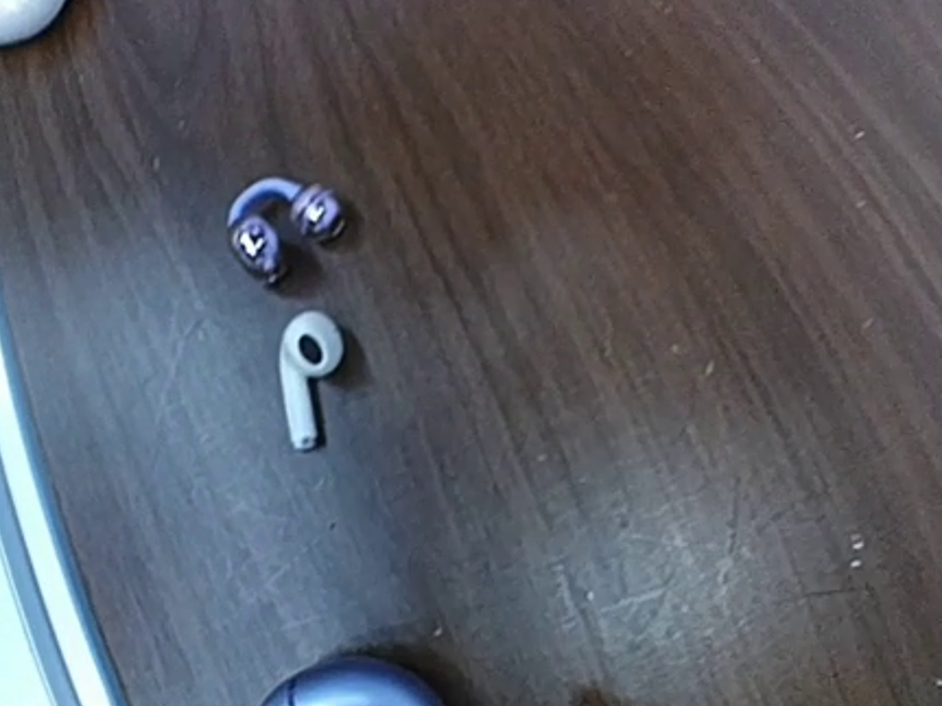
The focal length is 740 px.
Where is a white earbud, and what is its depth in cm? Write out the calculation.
Position in the image: (311, 353)
Opposite edges: (288, 431), (321, 313)
Size in pixels = √((321 − 288)² + (431 − 313)²) = 123 px
True size ≈ 2.9 cm
Depth = focal length × true size / size in pixels = 740 × 2.9 / 123 = 17.4 cm
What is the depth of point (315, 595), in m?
0.174
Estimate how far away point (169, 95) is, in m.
0.199
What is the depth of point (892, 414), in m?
0.155
